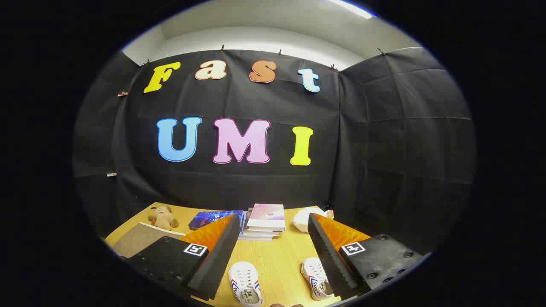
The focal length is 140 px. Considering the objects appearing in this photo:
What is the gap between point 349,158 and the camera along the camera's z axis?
0.958 m

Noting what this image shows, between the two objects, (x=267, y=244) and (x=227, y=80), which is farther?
(x=227, y=80)

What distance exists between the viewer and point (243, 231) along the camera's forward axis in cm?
48.3

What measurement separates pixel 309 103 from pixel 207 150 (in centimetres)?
76.5

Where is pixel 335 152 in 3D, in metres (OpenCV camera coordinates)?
(0.445, -0.054, 0.991)

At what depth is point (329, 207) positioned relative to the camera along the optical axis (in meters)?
1.028

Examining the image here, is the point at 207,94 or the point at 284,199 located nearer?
the point at 207,94

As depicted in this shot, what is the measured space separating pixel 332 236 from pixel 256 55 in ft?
3.873

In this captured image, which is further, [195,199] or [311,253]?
[195,199]

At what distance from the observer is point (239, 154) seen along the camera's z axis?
32.05 inches

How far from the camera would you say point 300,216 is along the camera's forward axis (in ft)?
1.870

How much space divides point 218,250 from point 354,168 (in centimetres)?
107.1

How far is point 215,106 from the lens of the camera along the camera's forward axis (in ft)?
2.430

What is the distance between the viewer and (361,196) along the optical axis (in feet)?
2.805

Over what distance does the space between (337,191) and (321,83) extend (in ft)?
3.248

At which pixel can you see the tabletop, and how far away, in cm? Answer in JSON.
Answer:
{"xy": [277, 260], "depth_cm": 36.2}

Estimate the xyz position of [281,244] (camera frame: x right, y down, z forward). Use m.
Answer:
(0.022, 0.396, 0.470)

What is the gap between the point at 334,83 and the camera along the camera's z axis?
3.129 ft
